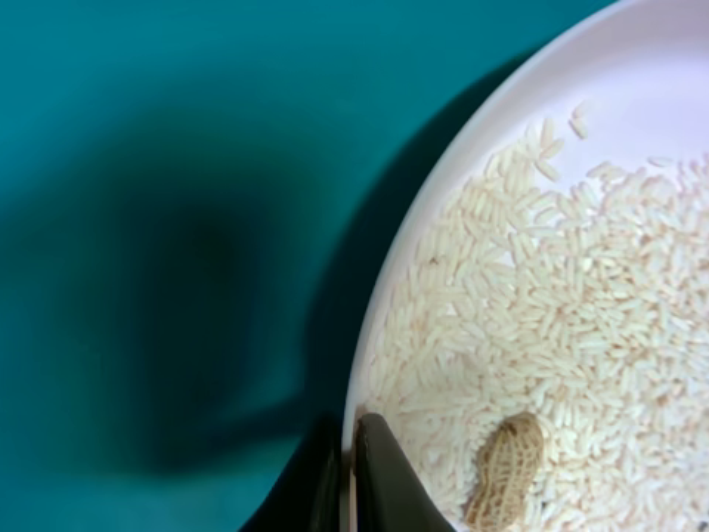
What's the camera's distance to the point at <393, 161>? Give it in inches. Number only.
4.1
Say the depth of the point at <307, 215>. Give it in inches. Number only.
4.0
Which one is closer up, the point at <638, 80> or the point at <3, 33>?
point at <3, 33>
What's the camera's distance to the point at <244, 135>? Give it in inches. Number only.
3.9
depth of the point at <108, 89>
Give it in inches. Number only.
3.6
Depth reading at the point at <570, 117>? Give it in inches. Number only.
4.3
